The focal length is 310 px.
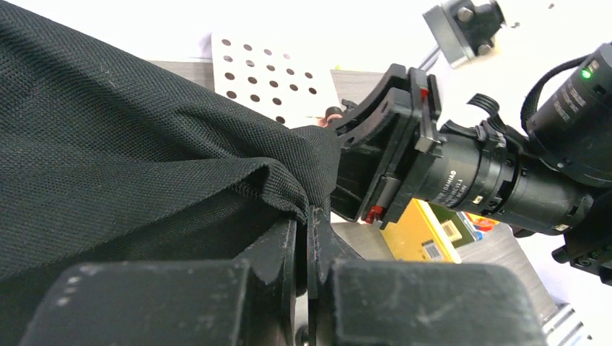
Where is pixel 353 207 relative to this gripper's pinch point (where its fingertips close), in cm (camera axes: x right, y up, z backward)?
(3.8, -0.6, -7.7)

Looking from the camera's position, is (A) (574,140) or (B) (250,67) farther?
(B) (250,67)

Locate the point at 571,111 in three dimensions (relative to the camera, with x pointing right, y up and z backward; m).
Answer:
(0.137, 0.032, -0.159)

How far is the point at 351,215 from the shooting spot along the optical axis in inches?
9.03

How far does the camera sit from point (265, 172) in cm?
12.7

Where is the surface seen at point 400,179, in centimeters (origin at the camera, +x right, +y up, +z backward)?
(5.9, -0.4, -19.5)

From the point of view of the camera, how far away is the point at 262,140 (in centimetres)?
13.4

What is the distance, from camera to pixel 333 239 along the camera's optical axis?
0.10m

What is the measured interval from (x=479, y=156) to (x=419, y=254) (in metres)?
0.36

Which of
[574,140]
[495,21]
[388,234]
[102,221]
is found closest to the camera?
[102,221]

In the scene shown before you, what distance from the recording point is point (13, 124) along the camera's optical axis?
123 mm

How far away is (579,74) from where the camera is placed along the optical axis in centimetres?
15.5

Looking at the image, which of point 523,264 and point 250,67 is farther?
point 523,264

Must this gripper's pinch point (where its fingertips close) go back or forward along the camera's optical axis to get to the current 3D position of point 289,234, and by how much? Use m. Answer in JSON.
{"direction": "back", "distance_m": 0.043}

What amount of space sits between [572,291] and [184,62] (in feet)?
3.27

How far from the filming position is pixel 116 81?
12.2cm

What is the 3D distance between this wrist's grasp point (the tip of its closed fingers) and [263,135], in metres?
0.04

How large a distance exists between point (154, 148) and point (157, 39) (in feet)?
1.74

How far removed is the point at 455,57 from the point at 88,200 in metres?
0.18

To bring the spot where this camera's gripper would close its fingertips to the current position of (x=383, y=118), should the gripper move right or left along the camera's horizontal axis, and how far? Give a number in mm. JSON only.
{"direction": "right", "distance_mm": 46}

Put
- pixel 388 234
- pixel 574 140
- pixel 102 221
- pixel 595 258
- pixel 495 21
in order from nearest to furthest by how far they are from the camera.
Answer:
pixel 102 221 < pixel 495 21 < pixel 574 140 < pixel 595 258 < pixel 388 234

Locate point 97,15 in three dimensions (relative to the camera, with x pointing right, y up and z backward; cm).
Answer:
(-33.1, 25.1, -48.9)

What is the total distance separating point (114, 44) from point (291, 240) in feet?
1.98

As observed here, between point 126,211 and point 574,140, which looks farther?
point 574,140

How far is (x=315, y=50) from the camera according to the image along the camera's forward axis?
0.74 metres

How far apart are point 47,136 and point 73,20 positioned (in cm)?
49.2

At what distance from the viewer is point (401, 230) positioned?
543 millimetres
